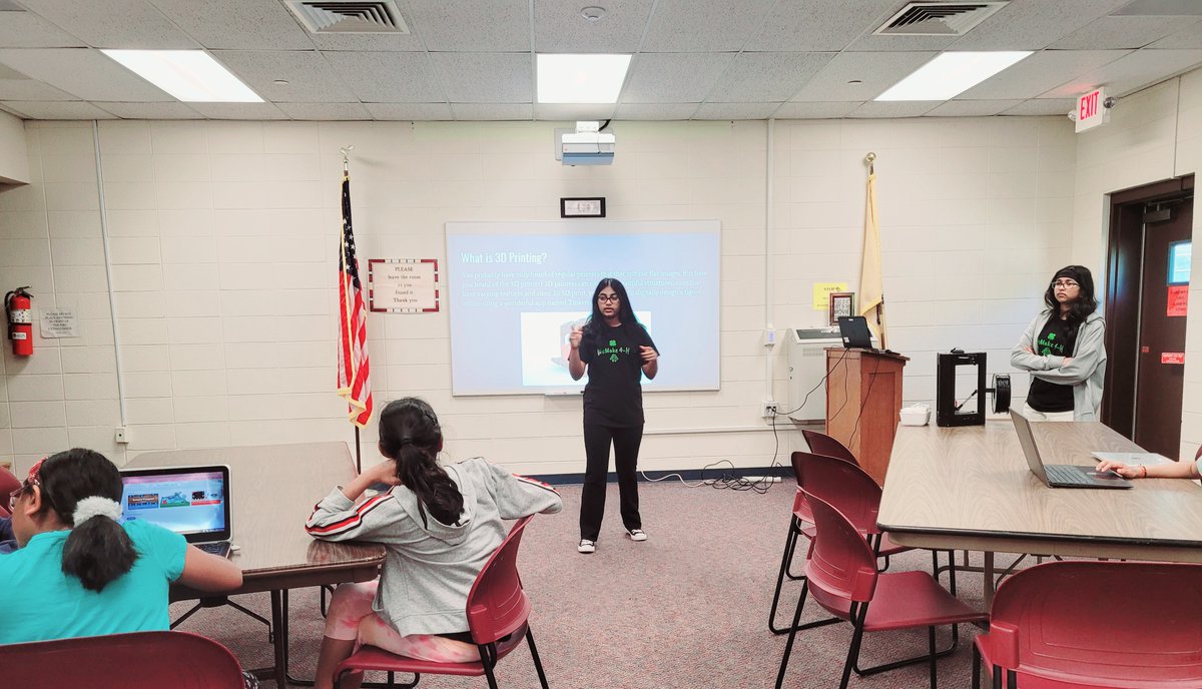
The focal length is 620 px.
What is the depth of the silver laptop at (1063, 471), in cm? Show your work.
Endpoints: (1009, 411), (1131, 487)
Real span ≈ 45.3 cm
Span in pixels = √((1131 − 1009)² + (487 − 411)²) = 144 px
Depth = focal length × real span ÷ span in pixels = 620 × 45.3 ÷ 144 = 195.0 cm
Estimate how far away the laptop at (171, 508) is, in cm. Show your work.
Endpoints: (123, 510), (231, 510)
Real span ≈ 30.0 cm
Span in pixels = 231 − 123 = 108 px
Depth = focal length × real span ÷ span in pixels = 620 × 30.0 ÷ 108 = 172.2 cm
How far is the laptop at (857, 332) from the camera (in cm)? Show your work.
Endpoints: (839, 332), (871, 332)
Real span ≈ 21.0 cm
Span in pixels = 871 − 839 = 32 px
Depth = focal length × real span ÷ span in pixels = 620 × 21.0 ÷ 32 = 406.9 cm
